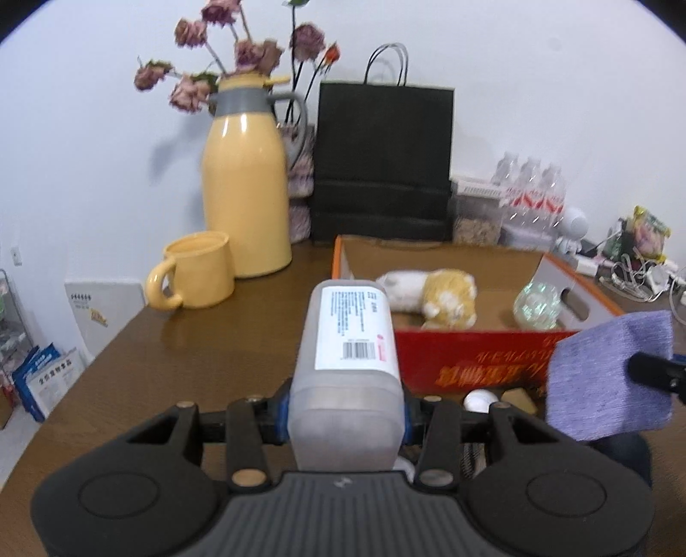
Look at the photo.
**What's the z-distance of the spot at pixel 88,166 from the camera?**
642 millimetres

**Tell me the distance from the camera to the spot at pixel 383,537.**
44 millimetres

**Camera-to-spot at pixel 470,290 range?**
313 millimetres

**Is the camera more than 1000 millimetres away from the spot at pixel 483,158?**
nope

